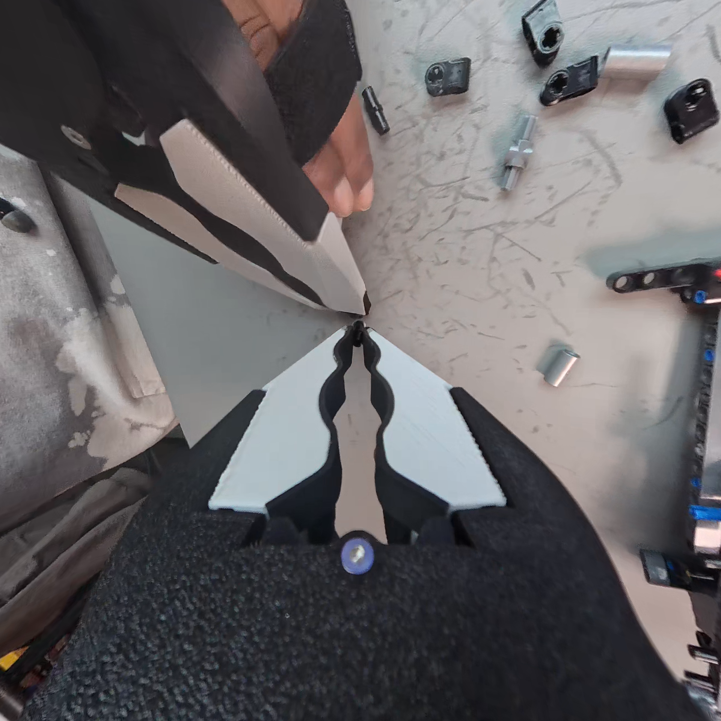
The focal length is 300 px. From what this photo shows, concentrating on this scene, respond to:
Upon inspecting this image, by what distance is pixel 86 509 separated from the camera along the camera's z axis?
1012mm

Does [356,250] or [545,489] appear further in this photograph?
[356,250]

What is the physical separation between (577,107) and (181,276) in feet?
0.702

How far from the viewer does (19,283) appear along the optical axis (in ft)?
0.605

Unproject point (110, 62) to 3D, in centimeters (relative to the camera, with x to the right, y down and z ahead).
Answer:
(-4.6, -5.5, 5.6)

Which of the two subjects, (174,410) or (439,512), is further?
(174,410)

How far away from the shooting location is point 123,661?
4.1 centimetres

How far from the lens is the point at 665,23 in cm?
9.1

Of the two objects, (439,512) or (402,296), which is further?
(402,296)

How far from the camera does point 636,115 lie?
0.101 metres

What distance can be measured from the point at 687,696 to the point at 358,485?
0.630 feet

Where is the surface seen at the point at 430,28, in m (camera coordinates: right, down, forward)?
(0.025, -0.119, 0.109)

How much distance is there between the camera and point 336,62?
0.079 m

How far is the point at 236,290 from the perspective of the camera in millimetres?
186

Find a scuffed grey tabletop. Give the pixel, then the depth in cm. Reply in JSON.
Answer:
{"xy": [468, 242], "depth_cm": 13.3}

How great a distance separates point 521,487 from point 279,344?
0.516 ft

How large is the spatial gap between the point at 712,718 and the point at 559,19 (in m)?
0.265

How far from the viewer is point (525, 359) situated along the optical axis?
14.6 cm
